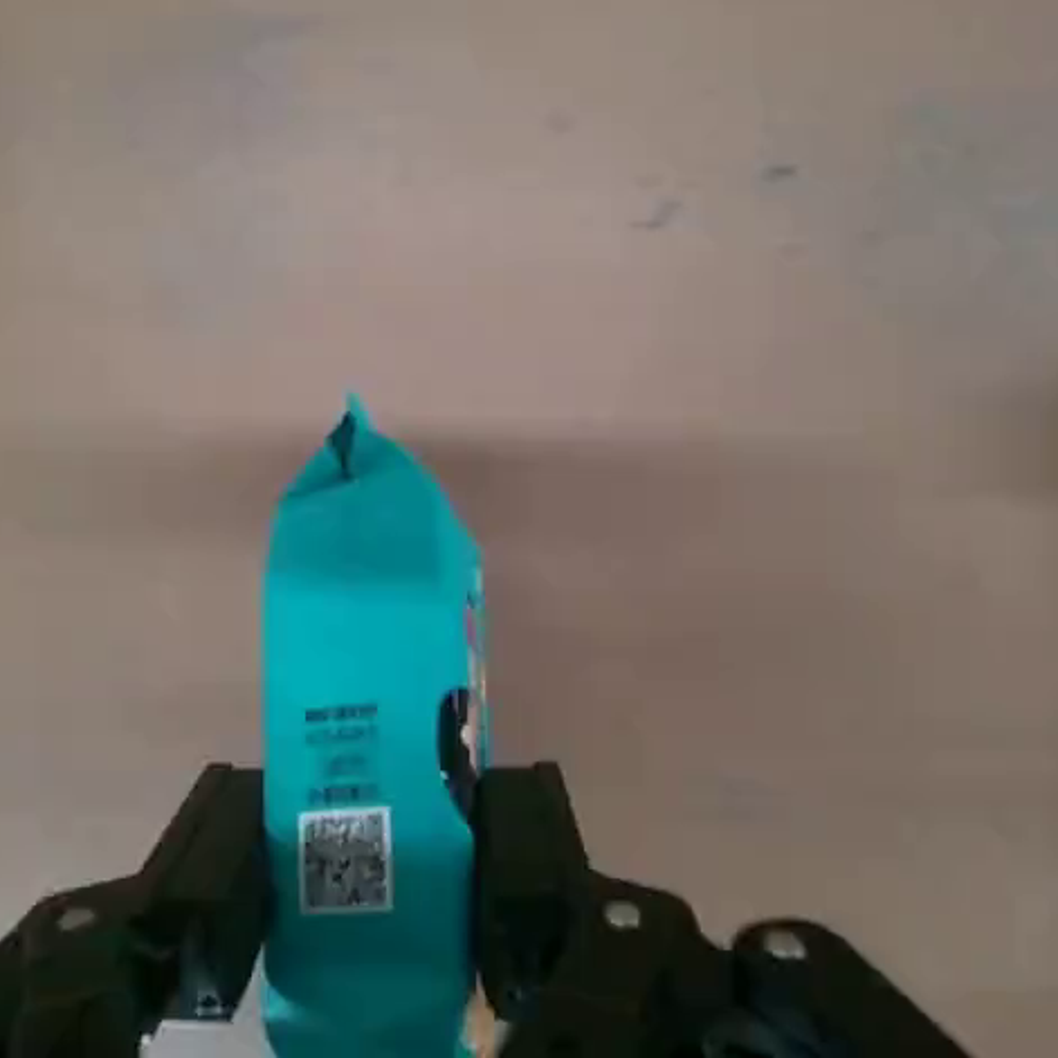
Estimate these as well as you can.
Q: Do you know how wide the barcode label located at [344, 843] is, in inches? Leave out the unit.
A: 0.5
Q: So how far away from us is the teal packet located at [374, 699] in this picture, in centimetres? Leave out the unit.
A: 12.0
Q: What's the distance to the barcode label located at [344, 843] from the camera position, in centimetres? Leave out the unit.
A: 11.6
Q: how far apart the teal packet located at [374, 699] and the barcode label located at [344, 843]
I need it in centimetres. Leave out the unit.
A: 1.9
